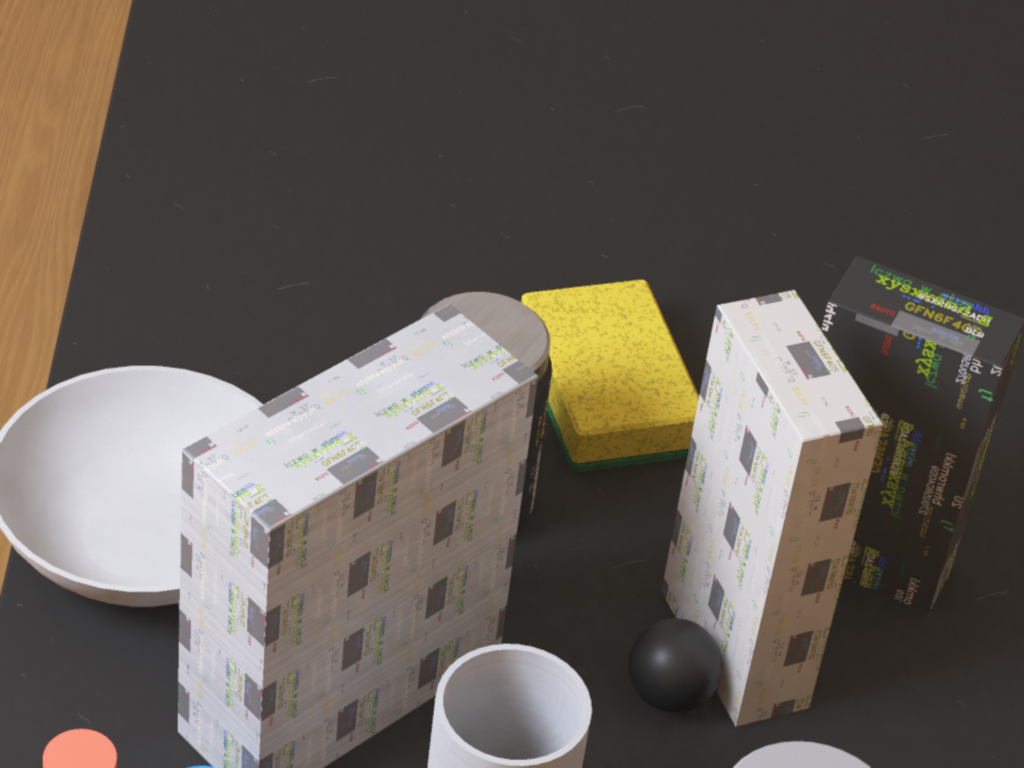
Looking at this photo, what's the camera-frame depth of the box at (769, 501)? 4.1 ft
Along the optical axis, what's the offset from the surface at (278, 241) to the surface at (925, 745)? -0.7 ft
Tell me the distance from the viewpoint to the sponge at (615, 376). 4.8 ft
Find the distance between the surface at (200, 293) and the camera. 5.0 ft
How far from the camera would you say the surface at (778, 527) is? 4.1 ft
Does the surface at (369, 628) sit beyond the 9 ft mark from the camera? nope
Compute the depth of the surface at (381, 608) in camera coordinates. 4.1 ft
